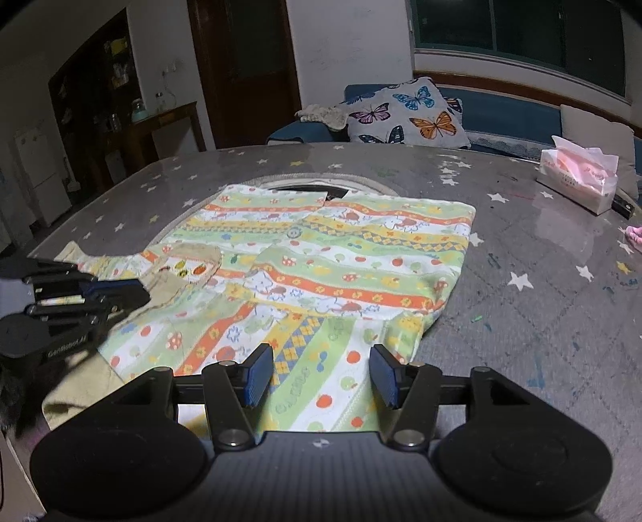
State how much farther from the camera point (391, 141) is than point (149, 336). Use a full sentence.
From the viewpoint, point (391, 141) is farther than point (149, 336) by approximately 1136 mm.
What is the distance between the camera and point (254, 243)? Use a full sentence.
The distance from the camera to point (254, 243) comes out to 294 mm.
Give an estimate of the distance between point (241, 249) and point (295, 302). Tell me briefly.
The 3D distance between point (241, 249) and point (295, 302) comes to 105 mm.
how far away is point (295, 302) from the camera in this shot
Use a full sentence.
Relative to the camera, point (295, 302) sits at a depth of 221 mm.
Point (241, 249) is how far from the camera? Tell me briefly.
The depth of point (241, 249) is 292 mm.
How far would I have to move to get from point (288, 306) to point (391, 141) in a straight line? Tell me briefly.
As the crow flies, point (288, 306) to point (391, 141) is 1354 mm.
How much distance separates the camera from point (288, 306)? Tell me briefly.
The distance between the lens and point (288, 306) is 215 mm.
